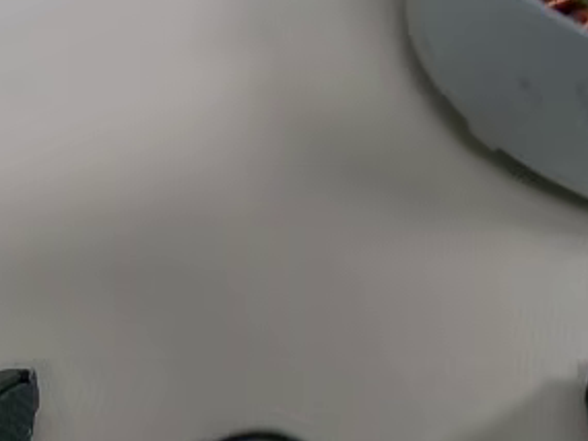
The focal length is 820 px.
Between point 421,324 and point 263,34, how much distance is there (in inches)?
2.38

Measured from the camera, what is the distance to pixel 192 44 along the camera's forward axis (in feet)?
0.46

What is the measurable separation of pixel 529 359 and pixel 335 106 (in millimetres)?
51

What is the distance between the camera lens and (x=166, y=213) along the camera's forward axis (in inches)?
4.66

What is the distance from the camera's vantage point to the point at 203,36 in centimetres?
14.2

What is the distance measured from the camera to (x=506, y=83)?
0.11 m

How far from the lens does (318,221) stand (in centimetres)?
11.9

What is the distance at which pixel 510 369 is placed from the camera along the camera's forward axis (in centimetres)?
10.5

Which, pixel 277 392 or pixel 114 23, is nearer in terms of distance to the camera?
pixel 277 392

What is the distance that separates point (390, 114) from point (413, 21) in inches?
0.60

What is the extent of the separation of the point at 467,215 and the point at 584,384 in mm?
30

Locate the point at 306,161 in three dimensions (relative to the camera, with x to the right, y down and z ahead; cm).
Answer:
(0.2, -0.9, 12.5)

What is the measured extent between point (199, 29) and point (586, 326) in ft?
0.26

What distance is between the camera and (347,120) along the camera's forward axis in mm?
131

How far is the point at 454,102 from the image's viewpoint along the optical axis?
0.412 ft

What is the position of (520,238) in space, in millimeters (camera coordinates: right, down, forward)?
(32, 3, 119)

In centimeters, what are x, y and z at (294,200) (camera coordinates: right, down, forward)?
(0.0, -0.3, 12.1)

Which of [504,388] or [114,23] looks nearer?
[504,388]

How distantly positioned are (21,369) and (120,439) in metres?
0.02

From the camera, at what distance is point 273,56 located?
5.48 inches
